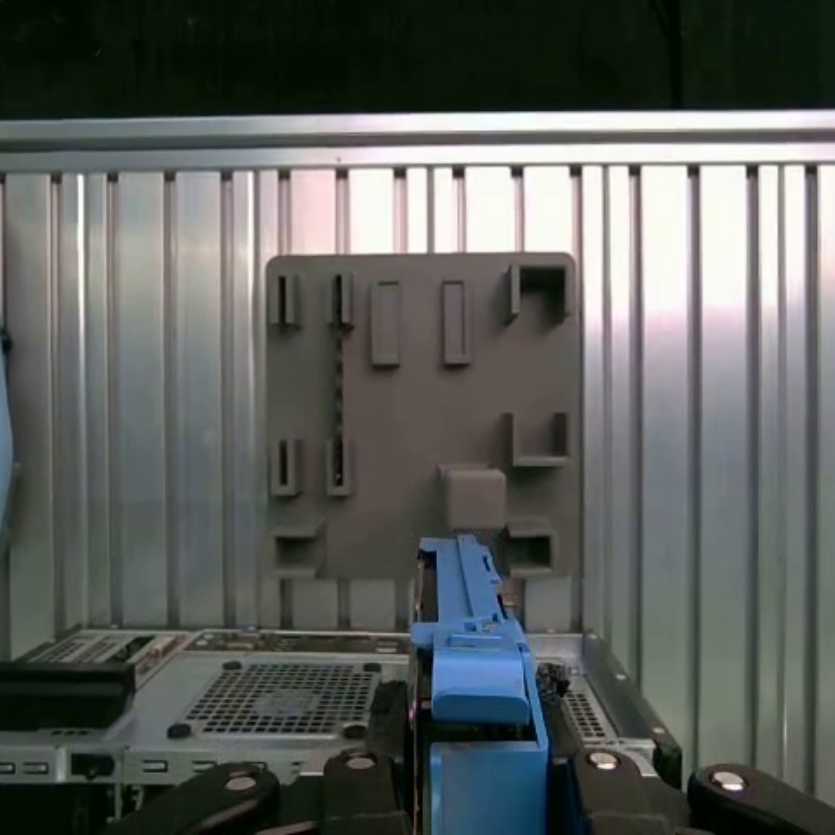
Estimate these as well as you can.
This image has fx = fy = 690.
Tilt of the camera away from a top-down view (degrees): 1
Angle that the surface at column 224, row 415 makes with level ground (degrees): 0
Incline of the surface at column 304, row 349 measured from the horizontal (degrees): 3
